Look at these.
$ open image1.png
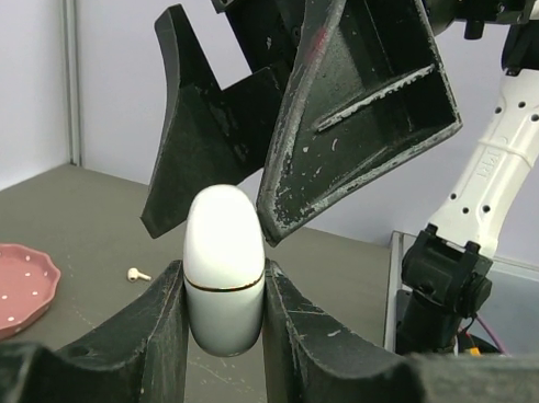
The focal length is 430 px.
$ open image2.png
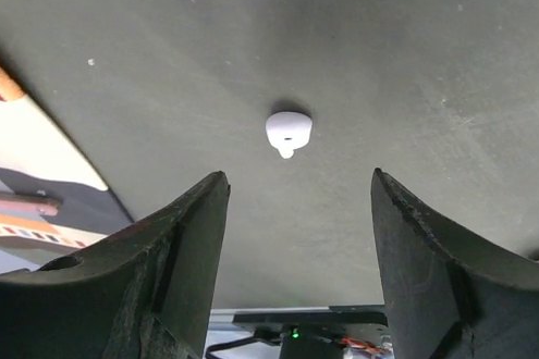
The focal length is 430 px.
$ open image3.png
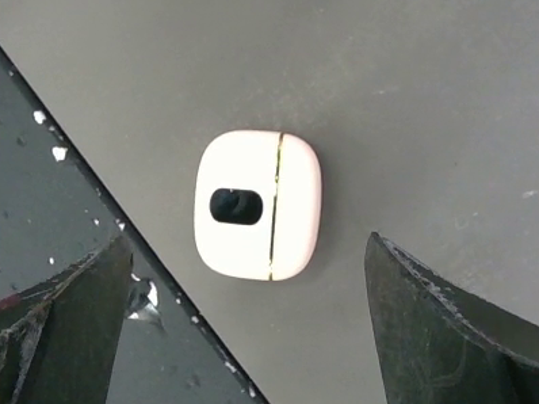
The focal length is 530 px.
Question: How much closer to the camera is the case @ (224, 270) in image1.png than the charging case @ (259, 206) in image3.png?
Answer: 74 mm

